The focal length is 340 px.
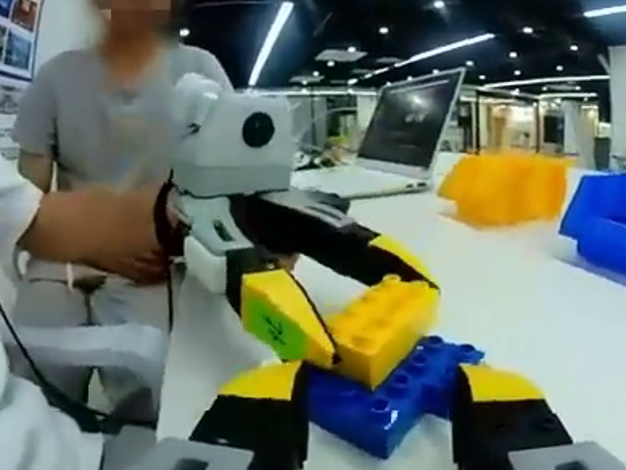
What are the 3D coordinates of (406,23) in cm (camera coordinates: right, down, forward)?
(120.2, -298.3, 397.4)

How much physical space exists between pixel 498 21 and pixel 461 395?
16.319 feet

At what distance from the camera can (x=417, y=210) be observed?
1.567 feet

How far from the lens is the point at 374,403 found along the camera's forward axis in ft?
0.358

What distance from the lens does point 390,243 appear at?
0.192 meters

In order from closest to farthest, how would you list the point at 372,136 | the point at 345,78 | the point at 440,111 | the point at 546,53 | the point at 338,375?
the point at 338,375 → the point at 440,111 → the point at 372,136 → the point at 546,53 → the point at 345,78

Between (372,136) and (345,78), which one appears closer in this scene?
(372,136)

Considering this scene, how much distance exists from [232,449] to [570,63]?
5961mm

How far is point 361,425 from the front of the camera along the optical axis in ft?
0.346

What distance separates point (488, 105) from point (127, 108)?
16.851 feet

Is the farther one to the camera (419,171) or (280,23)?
(280,23)

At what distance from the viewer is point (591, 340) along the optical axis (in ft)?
0.474

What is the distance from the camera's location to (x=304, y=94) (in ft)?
17.433

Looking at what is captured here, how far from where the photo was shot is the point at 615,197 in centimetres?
26.6

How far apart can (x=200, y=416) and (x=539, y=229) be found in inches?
15.78

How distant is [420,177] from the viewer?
610 millimetres

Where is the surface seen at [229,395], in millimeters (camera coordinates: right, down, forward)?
(-25, 44, 86)

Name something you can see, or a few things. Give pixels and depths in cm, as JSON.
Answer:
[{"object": "yellow block", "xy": [383, 327], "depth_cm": 12.6}, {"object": "laptop", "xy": [404, 132], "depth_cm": 70.5}, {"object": "blue block", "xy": [393, 395], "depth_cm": 11.3}]
